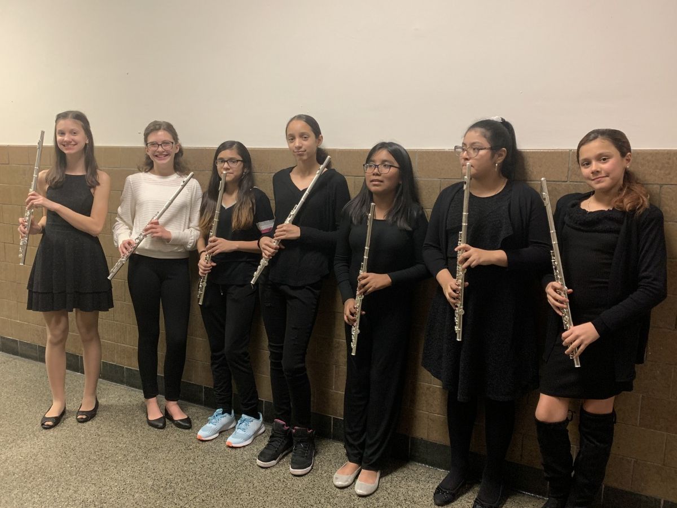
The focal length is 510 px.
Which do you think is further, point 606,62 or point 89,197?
point 89,197

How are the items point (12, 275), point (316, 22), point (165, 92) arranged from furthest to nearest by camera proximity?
point (12, 275)
point (165, 92)
point (316, 22)

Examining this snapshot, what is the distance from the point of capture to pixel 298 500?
2.14 metres

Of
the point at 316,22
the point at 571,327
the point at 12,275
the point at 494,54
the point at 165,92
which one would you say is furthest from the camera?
the point at 12,275

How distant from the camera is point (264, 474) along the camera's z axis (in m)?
2.32

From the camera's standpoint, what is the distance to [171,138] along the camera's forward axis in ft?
8.80

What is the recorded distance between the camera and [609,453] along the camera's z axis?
1.88m

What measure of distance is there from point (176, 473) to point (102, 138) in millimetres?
2035

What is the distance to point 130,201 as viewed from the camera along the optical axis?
272 cm

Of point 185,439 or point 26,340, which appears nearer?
point 185,439

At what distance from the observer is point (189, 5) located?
9.07 feet

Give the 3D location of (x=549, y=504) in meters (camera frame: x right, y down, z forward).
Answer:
(0.80, 0.95, 1.95)

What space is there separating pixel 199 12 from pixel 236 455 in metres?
2.29

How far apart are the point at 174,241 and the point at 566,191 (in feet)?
5.99

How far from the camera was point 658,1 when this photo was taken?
180cm

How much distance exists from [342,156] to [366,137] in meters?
0.15

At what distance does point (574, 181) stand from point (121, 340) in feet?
9.11

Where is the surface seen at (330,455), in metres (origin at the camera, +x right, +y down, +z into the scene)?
(-0.04, 0.98, 2.50)

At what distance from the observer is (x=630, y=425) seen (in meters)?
2.01

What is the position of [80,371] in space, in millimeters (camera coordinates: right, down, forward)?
(-1751, 794, 3490)

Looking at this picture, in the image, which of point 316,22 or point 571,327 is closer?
point 571,327

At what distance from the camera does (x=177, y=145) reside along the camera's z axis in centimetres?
274

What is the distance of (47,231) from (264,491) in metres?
1.69
